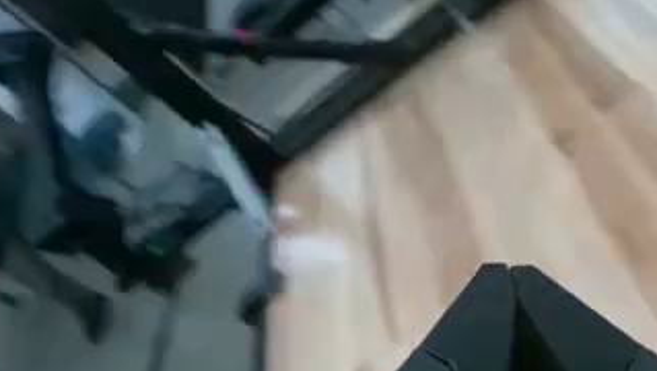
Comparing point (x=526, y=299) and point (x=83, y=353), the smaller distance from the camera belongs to point (x=526, y=299).
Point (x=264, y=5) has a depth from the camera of 116.2 cm.
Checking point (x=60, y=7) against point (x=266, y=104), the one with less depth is point (x=60, y=7).
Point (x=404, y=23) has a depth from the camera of 88.0 cm.
